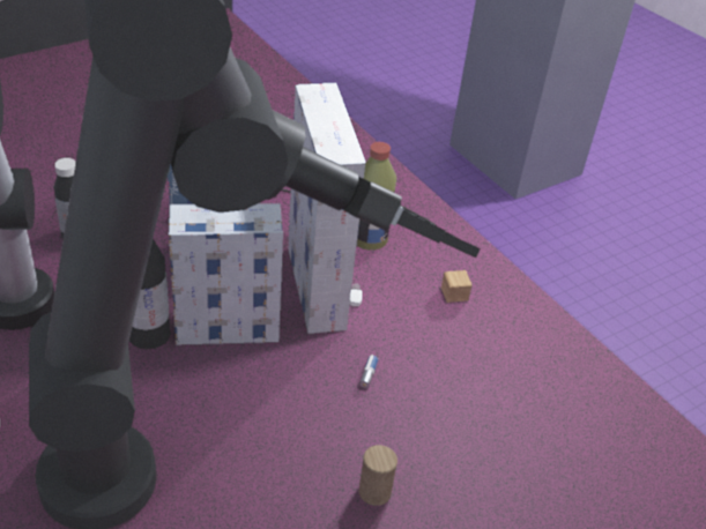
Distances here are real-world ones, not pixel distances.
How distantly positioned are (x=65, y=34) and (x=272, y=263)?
3.147 ft

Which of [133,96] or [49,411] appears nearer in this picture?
[133,96]

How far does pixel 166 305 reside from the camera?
1.251 m

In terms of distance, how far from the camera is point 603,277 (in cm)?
266.5

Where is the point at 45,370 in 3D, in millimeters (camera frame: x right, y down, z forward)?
(-315, 108, 926)

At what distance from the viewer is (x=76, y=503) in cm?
104.2

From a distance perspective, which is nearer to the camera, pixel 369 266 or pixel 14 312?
pixel 14 312

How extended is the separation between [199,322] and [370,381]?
24.9 centimetres

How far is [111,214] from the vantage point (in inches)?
31.45

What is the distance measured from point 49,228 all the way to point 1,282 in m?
0.222

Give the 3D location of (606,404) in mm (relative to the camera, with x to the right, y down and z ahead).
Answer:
(343, 191, 1271)

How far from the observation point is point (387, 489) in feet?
3.610

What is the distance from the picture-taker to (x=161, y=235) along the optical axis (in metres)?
1.459

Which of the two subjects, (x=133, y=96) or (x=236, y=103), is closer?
(x=133, y=96)

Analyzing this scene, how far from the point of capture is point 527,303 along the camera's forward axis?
141.0 cm

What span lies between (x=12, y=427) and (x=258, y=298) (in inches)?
14.14

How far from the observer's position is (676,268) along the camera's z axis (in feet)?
8.929
